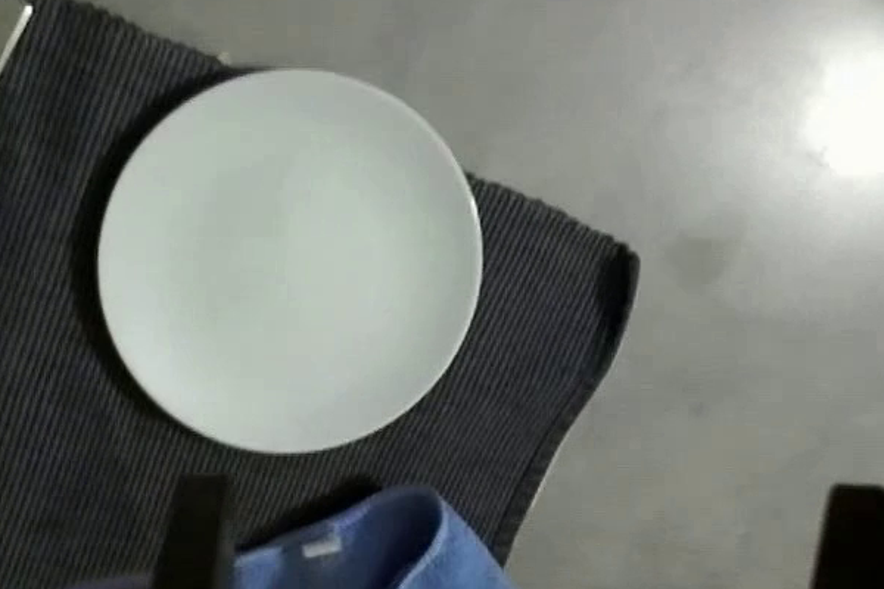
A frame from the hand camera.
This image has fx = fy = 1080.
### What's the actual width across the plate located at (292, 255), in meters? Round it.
0.14 m

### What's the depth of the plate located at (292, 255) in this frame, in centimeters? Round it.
40 cm

